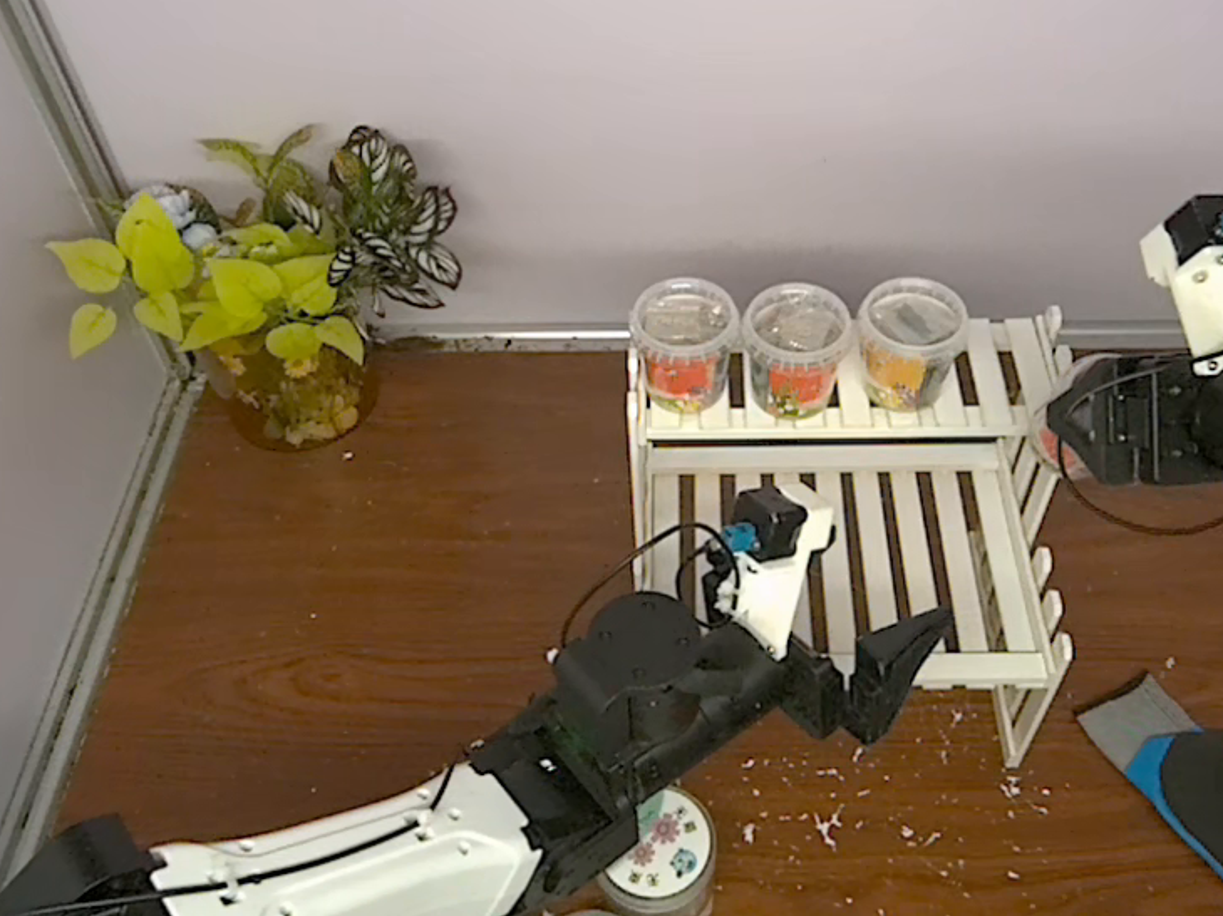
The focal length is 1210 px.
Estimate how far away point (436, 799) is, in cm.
57.5
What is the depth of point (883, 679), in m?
0.656
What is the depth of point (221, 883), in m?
0.479
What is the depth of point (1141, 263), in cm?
65.7
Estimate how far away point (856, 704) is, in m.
0.672
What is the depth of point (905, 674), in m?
0.692
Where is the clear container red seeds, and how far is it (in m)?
(684, 327), 0.771 m
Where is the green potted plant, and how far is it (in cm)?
(273, 275), 97.5 cm
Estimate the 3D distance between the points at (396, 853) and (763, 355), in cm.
36.6
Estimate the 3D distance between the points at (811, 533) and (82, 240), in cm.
67.0
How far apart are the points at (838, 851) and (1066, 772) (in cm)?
19.2
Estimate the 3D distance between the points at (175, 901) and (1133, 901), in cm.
68.4
